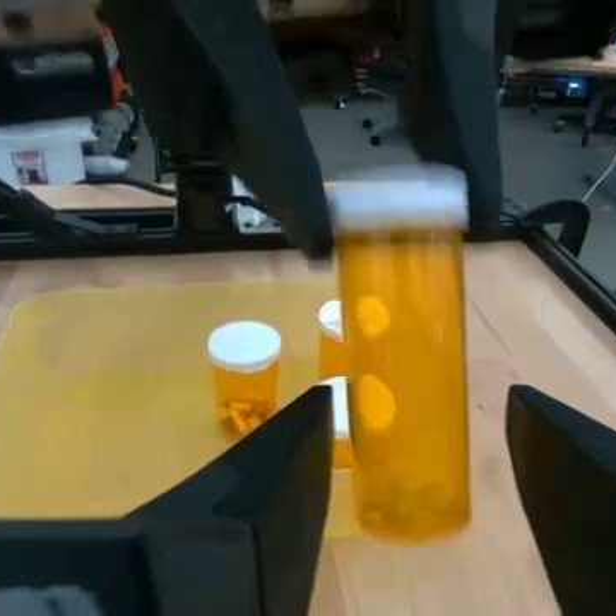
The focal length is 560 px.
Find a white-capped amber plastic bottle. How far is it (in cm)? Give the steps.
Position in the image: (399, 204)
Opposite edges: (395, 168), (425, 540)
Apparent span = √((425 − 395)² + (540 − 168)²) = 373 px
True span ≈ 6.5 cm
Distance from the camera = focal length × true span ÷ apparent span = 560 × 6.5 ÷ 373 = 9.8 cm
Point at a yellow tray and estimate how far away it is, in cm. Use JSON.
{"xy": [91, 430], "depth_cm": 36.1}
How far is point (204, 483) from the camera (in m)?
0.07
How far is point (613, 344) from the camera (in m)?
0.50
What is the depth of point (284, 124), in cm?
9.7
